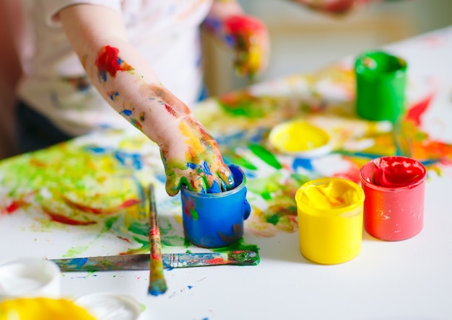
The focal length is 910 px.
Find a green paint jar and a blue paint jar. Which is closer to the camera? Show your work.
Green paint jar: pixel (380, 86), depth ≈ 92.9 cm
Blue paint jar: pixel (216, 214), depth ≈ 74.6 cm
Compare the depths: 74.6 < 92.9
Closer: blue paint jar
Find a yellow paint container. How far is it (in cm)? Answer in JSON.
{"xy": [330, 220], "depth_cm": 71.3}
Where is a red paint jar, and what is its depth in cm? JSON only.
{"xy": [393, 197], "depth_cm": 73.9}
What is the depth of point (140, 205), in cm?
82.4
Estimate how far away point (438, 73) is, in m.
1.04
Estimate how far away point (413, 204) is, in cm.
74.4
